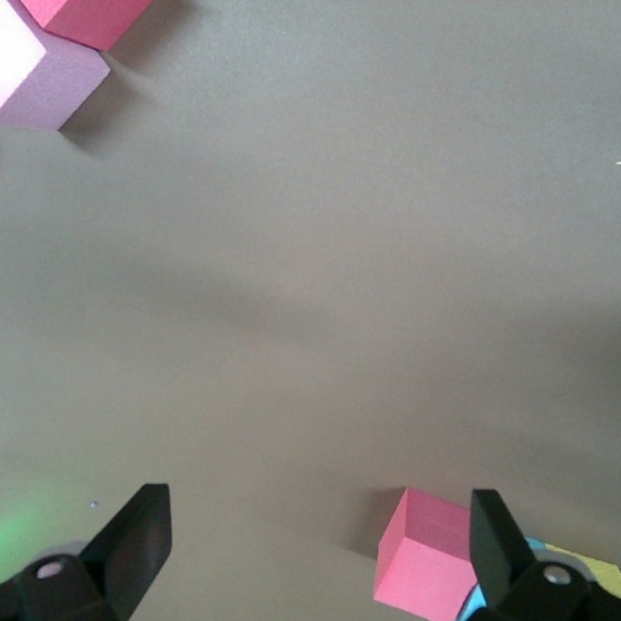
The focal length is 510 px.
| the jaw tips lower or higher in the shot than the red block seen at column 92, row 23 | lower |
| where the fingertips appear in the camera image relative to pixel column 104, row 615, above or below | above |
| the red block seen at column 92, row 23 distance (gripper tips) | 311 mm |
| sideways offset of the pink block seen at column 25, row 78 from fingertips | left 175 mm |
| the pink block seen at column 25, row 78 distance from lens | 287 mm |
